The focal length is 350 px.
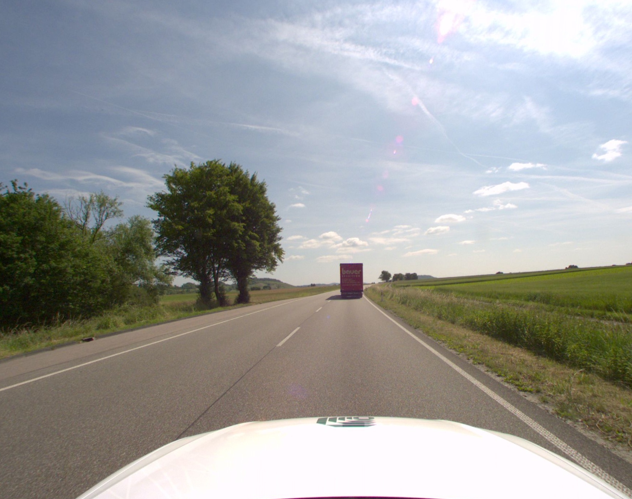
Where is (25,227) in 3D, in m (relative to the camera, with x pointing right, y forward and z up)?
(-20.41, 26.72, 1.36)

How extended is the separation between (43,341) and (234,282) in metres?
27.4

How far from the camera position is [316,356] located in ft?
24.4

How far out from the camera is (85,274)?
27963 millimetres

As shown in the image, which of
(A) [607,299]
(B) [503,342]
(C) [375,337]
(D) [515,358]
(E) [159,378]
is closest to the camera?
(E) [159,378]

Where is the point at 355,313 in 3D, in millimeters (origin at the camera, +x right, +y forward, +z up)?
(2171, 18714, -3441)

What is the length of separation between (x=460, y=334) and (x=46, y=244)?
102ft

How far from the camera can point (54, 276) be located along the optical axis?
25.6m

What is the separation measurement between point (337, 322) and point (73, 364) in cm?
894

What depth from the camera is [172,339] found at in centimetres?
1108

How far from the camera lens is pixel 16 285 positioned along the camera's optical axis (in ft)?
82.9

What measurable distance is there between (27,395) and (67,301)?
25413 millimetres

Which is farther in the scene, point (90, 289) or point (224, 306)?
point (224, 306)

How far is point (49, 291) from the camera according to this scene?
24.5m

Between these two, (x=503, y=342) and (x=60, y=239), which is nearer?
(x=503, y=342)

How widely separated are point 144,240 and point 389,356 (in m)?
37.9

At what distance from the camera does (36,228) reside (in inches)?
1057

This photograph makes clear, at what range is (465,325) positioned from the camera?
12004 mm

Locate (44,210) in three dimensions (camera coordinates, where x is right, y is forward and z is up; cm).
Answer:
(-1903, 2677, 258)

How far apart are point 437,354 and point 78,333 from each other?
14.3 metres

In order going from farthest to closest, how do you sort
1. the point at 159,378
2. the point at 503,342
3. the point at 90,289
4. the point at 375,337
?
the point at 90,289, the point at 375,337, the point at 503,342, the point at 159,378

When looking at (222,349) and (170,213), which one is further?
(170,213)

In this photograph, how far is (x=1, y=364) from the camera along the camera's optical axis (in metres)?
8.78
